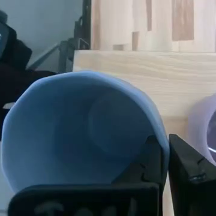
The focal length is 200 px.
**Question:** Is the point at 146,146 more distant from the camera than 6 centimeters?
**Answer:** Yes

**Question:** Is the point at 80,148 more distant from the camera than 20 centimeters?
**Answer:** No

**Question:** Is the point at 39,9 more distant from the camera than 100 centimeters?
**Answer:** Yes

**Question:** Is the point at 152,27 more distant from the camera than 30 centimeters?
**Answer:** Yes

**Question:** Is the point at 70,162 more distant from the camera than 6 centimeters?
**Answer:** Yes

**Question:** Is the point at 86,34 more distant from the camera than 30 centimeters?
**Answer:** Yes

**Question:** What is the distance between the point at 146,146 and the point at 70,162, measured point to point (cm)? Reply in plain English.
**Answer:** approx 7.7 centimeters

**Question:** What's the z-distance of the point at 177,104 from the camera (cm)? Reply in plain English.
**Answer:** I'd say 25.5 centimeters.

